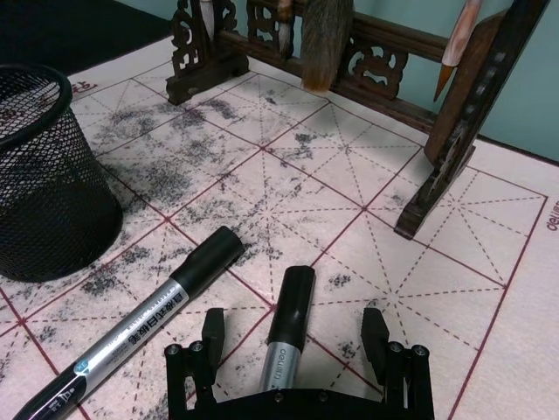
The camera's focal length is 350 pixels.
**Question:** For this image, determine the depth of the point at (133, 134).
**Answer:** 30.9 cm

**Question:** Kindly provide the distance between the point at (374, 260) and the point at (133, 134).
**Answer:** 23.4 cm

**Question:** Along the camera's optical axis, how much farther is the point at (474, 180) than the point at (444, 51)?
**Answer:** 7.6 cm

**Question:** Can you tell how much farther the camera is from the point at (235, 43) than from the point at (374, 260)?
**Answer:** 8.7 cm

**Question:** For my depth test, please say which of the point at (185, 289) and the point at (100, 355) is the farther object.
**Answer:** The point at (185, 289)

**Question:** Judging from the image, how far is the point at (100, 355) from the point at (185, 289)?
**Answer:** 5.1 cm

